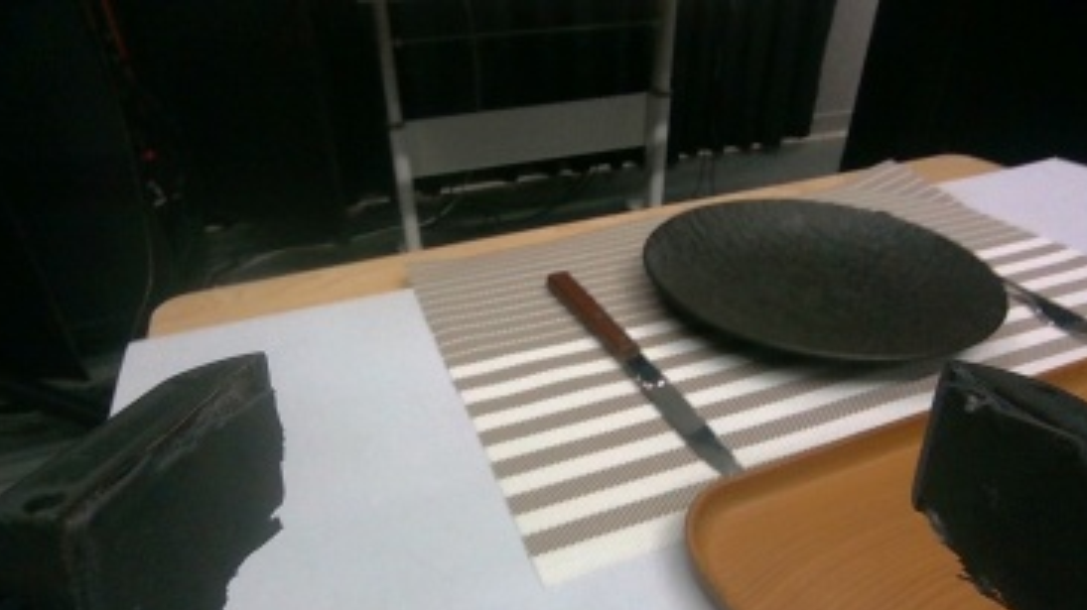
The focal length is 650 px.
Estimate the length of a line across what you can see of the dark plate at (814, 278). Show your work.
Physical span ≈ 20.2 cm
Edge pixels: (643, 257), (1004, 303)
Span in pixels = √((1004 - 643)² + (303 - 257)²) = 364 px
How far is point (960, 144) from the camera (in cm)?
112.6
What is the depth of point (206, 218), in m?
1.810
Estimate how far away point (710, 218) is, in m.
0.464
